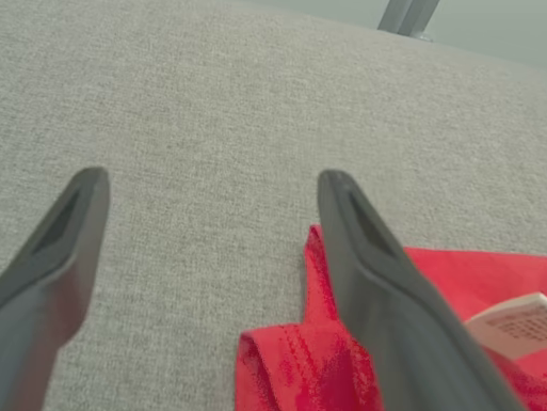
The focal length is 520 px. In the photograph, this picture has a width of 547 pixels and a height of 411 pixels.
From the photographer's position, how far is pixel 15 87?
0.244m

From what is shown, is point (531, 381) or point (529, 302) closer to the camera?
point (529, 302)

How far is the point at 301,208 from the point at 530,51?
705 mm

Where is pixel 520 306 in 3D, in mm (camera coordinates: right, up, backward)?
(68, -28, -157)

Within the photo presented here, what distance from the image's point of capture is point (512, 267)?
0.782 feet

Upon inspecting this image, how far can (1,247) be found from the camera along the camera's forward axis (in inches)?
7.25

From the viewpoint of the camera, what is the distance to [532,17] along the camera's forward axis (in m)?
0.761

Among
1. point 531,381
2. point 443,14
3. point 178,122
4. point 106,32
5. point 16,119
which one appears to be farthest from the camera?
point 443,14

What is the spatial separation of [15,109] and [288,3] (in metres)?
0.552

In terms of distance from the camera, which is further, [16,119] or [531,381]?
[16,119]

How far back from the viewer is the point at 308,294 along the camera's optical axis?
0.671 ft

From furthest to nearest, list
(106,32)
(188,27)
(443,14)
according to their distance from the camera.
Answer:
1. (443,14)
2. (188,27)
3. (106,32)

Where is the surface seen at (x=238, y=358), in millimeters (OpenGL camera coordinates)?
(-12, -52, -184)

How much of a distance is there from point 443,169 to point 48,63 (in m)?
0.221

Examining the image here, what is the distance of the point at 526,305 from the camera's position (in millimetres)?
155

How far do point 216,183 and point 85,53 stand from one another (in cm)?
11.9

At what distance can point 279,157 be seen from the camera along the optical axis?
0.259 meters

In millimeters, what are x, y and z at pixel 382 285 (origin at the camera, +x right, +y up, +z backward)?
(16, -11, -80)

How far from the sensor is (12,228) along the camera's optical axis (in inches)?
7.51

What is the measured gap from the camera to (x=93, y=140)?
0.233 metres

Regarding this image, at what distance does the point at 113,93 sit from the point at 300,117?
10.2 cm

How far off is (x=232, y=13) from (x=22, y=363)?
1.154 feet

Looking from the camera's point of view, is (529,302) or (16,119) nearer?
(529,302)
